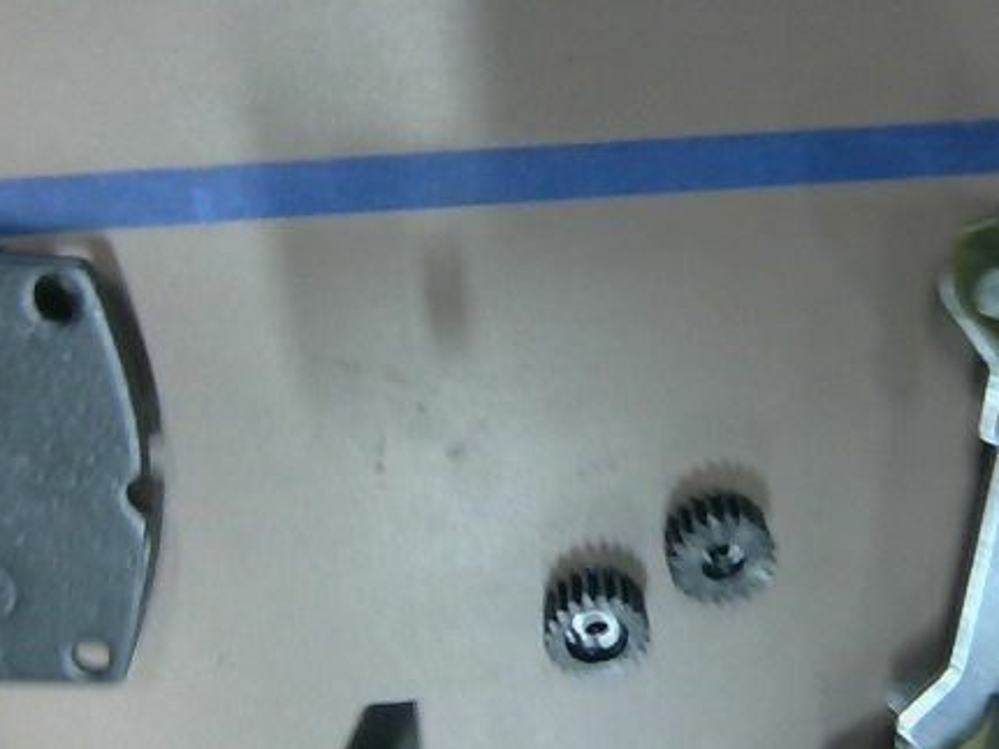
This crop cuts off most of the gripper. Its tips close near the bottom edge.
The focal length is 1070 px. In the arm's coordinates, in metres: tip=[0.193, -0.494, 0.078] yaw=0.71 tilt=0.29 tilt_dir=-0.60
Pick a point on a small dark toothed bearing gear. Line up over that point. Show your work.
Small dark toothed bearing gear: at (719, 543)
Where the gripper would land: (648, 496)
Offset right in the image ~ 0.014 m
Offset up in the image ~ -0.007 m
Image right, in the arm's axes = (cos(yaw), sin(yaw)) = (cos(0.71), sin(0.71)) = (0.758, 0.652)
Image up, in the arm's axes = (-sin(yaw), cos(yaw)) = (-0.652, 0.758)
Move = offset right * image right + offset up * image up = 0.014 * (0.758, 0.652) + (-0.007) * (-0.652, 0.758) = (0.015, 0.004) m
Goal = tip + move = (0.193, -0.494) + (0.015, 0.004) = (0.208, -0.490) m
Length of the move = sqrt(0.015**2 + 0.004**2) = 0.016 m
Lined up before moving (within 0.02 m)? 0.016 < 0.02, so yes
